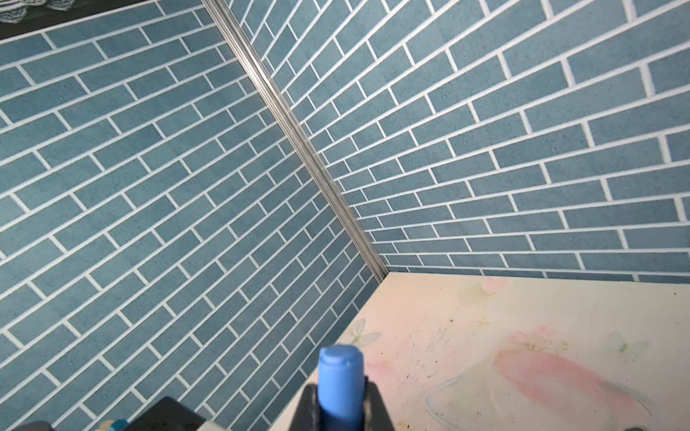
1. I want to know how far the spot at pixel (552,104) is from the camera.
approximately 41.9 cm
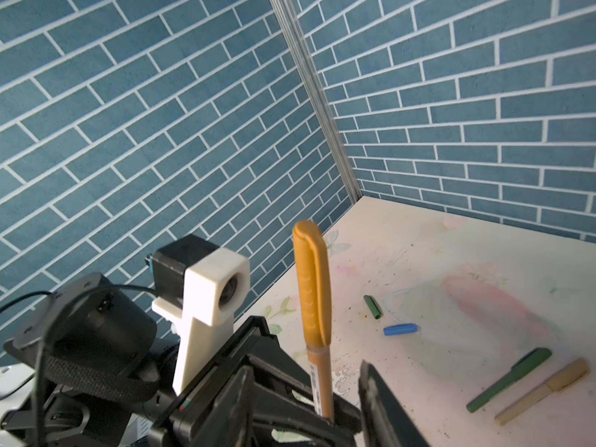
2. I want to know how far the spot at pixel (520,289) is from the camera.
approximately 42.2 cm
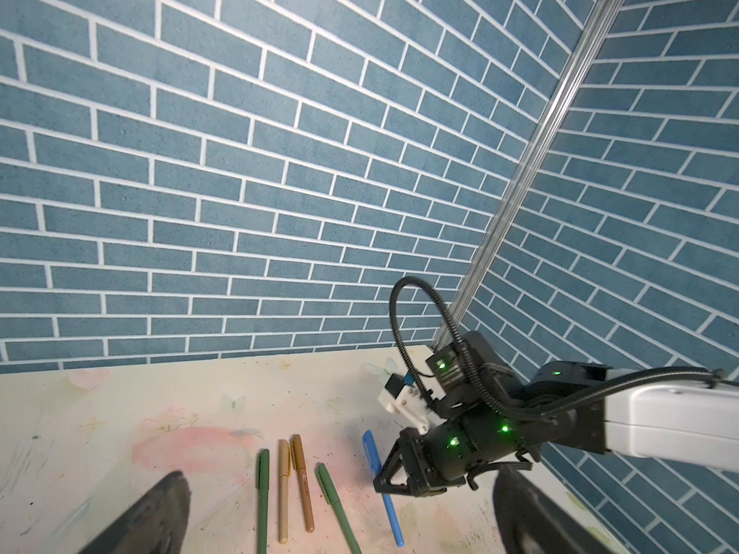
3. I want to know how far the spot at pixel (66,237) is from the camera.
approximately 39.3 cm
